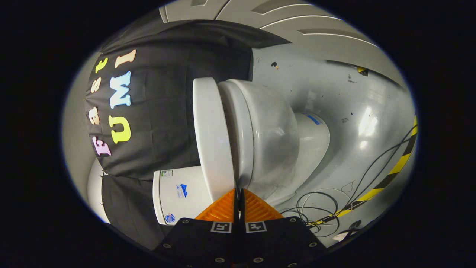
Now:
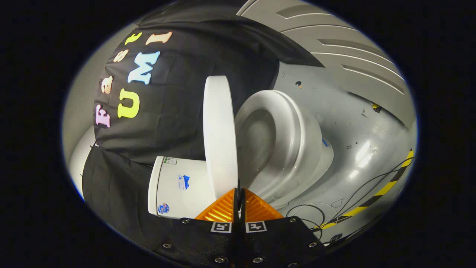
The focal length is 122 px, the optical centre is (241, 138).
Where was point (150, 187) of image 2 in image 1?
[154, 201]
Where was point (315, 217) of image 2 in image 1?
[327, 204]
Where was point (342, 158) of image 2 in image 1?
[340, 134]
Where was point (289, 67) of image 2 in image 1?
[261, 51]
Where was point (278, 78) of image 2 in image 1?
[254, 64]
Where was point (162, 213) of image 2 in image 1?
[170, 222]
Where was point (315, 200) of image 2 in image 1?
[322, 186]
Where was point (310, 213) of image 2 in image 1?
[320, 201]
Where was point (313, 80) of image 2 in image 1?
[287, 58]
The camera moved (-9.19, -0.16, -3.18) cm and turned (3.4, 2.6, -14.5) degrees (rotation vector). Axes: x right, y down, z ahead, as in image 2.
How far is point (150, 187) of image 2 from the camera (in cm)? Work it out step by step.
Same point in image 1: (154, 201)
Lens distortion: too large to triangulate
Estimated depth ≈ 35.2 cm
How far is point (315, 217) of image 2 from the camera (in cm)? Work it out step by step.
Same point in image 1: (327, 204)
Lens distortion: too large to triangulate
Estimated depth ≈ 37.8 cm
